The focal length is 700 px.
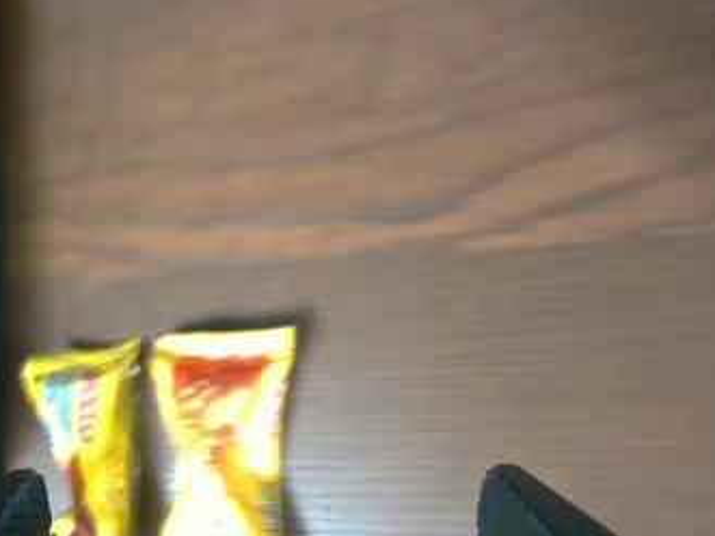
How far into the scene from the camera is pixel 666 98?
0.305 metres

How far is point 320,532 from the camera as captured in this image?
308mm

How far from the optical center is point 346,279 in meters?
0.317

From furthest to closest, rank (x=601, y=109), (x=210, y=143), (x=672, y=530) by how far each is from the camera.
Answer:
(x=210, y=143), (x=601, y=109), (x=672, y=530)

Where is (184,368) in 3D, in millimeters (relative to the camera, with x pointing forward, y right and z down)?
(301, -76, 44)

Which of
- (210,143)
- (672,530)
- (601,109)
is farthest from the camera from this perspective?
(210,143)

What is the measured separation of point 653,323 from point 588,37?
122 mm

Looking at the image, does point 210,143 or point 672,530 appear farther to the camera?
point 210,143

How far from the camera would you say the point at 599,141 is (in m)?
0.307

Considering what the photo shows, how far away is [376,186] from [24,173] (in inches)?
7.29

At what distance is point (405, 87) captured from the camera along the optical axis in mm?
322

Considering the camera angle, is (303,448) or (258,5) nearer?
(303,448)

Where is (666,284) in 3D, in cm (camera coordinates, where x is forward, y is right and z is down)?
(29.8, 12.1, 0.6)

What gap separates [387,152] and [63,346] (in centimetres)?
18.4

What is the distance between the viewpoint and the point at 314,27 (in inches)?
13.06

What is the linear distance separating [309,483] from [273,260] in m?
0.101

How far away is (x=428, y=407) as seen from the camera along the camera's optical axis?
1.005ft

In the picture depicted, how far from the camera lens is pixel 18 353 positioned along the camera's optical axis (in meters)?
0.338

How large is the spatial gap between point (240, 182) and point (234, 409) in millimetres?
108

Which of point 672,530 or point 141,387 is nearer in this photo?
point 672,530

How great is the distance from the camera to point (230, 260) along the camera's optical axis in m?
0.326

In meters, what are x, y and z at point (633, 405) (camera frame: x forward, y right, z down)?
(0.295, 0.107, 0.054)

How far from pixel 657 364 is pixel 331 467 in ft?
0.455
